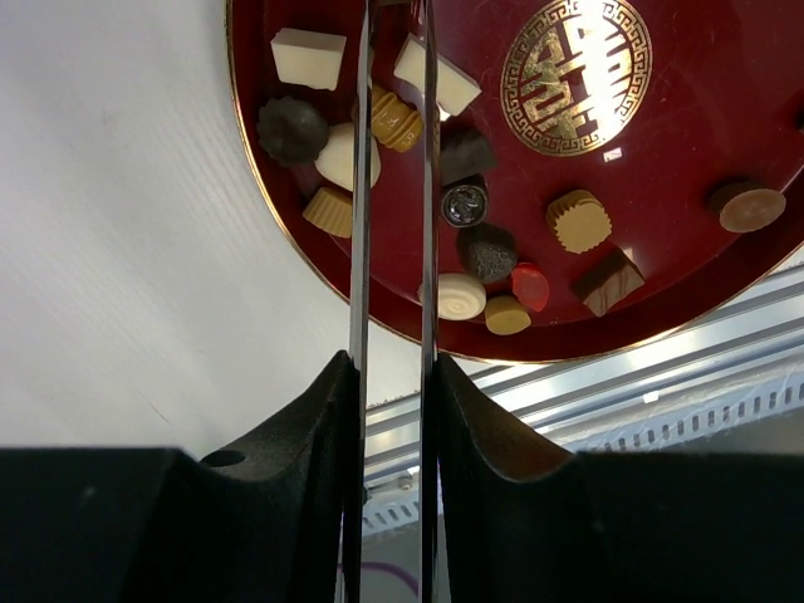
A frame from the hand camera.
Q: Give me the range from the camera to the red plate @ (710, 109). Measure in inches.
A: about 9.3 inches
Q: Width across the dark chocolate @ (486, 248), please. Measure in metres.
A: about 0.029 metres
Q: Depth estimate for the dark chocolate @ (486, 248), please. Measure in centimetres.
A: about 25.5 centimetres
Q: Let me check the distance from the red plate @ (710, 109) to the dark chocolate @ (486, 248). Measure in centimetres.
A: about 12.6 centimetres
